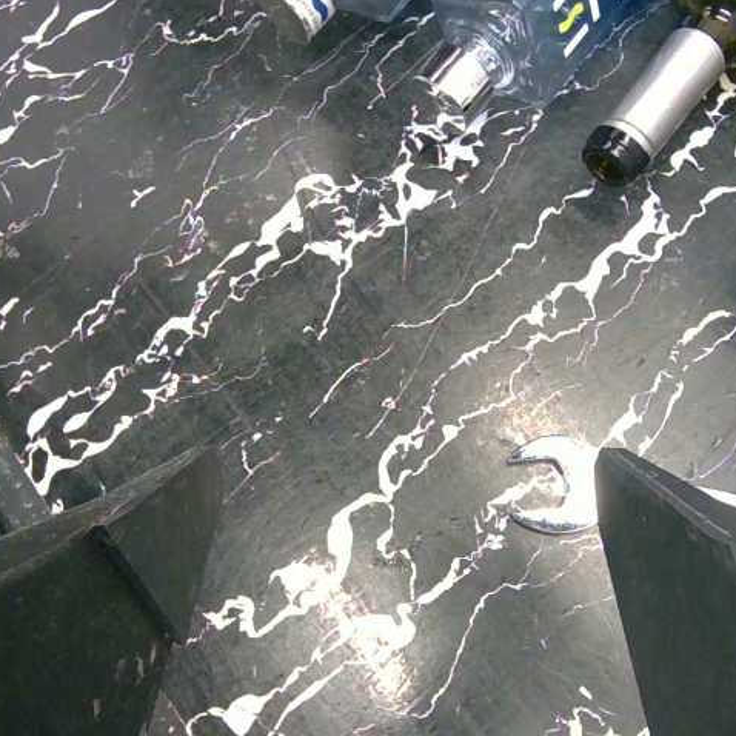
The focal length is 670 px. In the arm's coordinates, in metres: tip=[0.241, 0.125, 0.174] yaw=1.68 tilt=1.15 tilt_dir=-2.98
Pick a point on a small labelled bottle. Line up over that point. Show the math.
Small labelled bottle: pixel (521, 39)
Going straight down, the gripper lands at: (448, 511)
Gap right in the picture ≈ 0.041 m
Gap up in the picture ≈ 0.196 m
Picture right, in the arm's axes = (cos(yaw), sin(yaw)) = (cos(1.68), sin(1.68)) = (-0.109, 0.994)
Picture up, in the arm's axes = (-sin(yaw), cos(yaw)) = (-0.994, -0.109)
Move = gap right × picture right + gap up × picture up = 0.041 × (-0.109, 0.994) + 0.196 × (-0.994, -0.109) = (-0.199, 0.019) m
New position = tip + move = (0.241, 0.125) + (-0.199, 0.019) = (0.042, 0.144) m
Length of the move = √((-0.199)² + 0.019²) = 0.200 m
Lined up before moving (within 0.02 m)? 0.200 ≥ 0.02, so no
